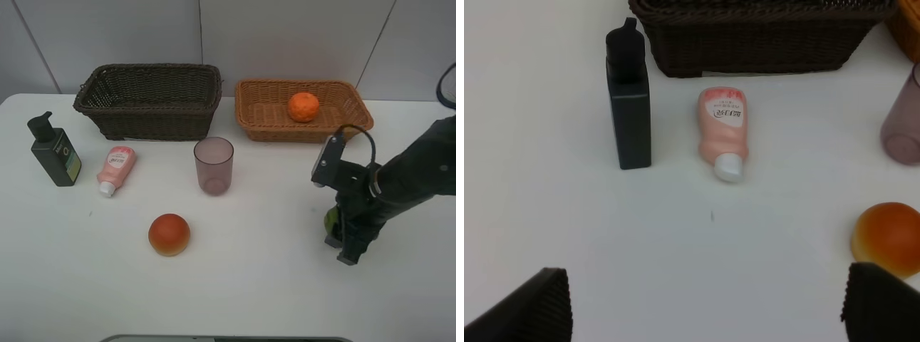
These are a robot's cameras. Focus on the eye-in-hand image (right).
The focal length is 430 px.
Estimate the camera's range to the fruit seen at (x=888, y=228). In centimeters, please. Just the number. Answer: 36.6
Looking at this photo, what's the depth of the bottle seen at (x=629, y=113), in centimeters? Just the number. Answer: 38.0
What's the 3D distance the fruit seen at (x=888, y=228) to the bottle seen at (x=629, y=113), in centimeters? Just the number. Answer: 24.1
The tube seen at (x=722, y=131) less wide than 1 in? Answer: No.
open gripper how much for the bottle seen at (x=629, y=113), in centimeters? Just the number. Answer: 3.3
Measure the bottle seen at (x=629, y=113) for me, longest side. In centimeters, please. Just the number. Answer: 14.1
